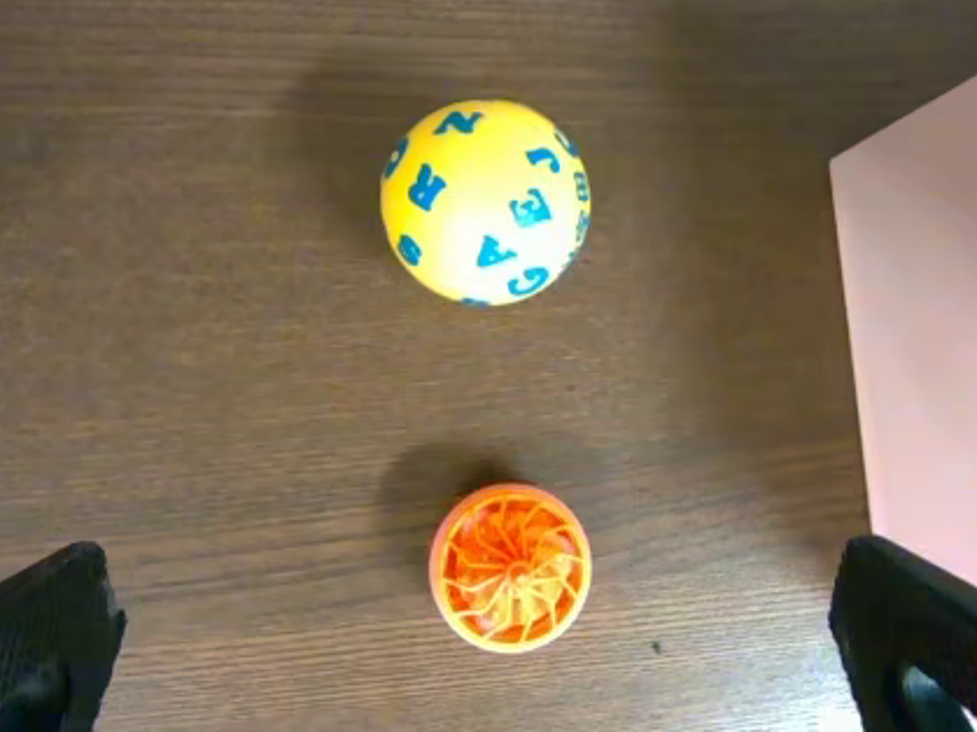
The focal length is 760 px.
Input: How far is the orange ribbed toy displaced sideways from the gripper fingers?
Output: Right by 0.8 cm
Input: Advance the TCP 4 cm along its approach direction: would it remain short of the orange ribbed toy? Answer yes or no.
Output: Yes
